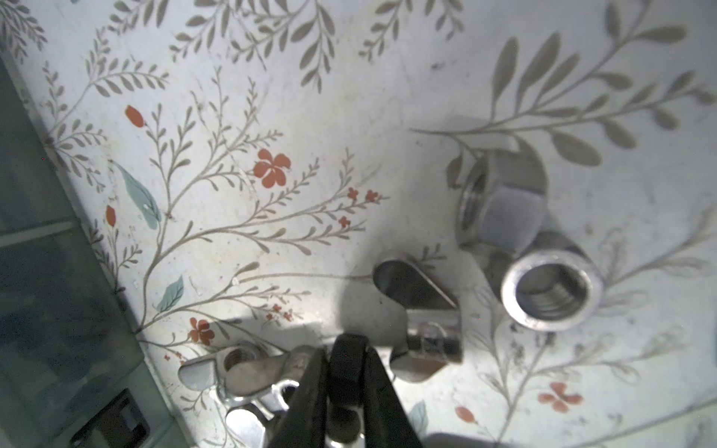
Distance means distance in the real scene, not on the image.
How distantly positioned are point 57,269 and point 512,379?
0.637ft

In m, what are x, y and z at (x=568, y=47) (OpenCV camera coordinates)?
(0.057, -0.041, 0.063)

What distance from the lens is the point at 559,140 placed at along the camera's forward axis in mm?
69

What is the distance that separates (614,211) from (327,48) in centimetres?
9.4

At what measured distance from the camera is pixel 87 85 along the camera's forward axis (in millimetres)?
106

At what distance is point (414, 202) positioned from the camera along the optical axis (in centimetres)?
8.3

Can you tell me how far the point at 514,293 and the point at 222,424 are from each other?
6.46 inches

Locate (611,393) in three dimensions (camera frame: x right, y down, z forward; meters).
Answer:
(0.088, 0.054, 0.083)

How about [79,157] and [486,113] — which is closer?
[486,113]

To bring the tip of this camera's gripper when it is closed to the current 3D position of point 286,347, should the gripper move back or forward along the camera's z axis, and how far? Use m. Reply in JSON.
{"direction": "forward", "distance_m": 0.021}

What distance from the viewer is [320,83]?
8.1 centimetres

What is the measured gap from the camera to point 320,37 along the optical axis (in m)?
0.078

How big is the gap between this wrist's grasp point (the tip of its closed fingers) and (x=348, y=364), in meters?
0.009

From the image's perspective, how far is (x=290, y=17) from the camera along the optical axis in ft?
0.258

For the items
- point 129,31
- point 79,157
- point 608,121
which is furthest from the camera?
point 79,157

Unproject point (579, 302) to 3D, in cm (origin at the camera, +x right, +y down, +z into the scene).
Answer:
(6.3, 2.1, 6.8)

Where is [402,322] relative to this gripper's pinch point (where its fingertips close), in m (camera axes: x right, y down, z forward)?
(0.023, -0.014, 0.002)

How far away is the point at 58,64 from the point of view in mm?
107

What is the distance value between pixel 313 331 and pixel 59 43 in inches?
6.08

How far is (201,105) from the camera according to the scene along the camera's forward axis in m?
0.094

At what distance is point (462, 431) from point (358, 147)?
0.113m

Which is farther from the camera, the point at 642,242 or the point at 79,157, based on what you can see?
the point at 79,157

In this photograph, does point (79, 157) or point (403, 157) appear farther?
point (79, 157)

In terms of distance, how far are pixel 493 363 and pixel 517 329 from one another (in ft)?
0.051

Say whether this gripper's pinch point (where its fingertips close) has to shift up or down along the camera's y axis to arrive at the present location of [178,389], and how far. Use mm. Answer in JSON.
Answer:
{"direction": "down", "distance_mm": 41}

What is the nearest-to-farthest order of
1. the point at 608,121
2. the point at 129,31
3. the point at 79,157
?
the point at 608,121
the point at 129,31
the point at 79,157

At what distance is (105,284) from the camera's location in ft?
0.424
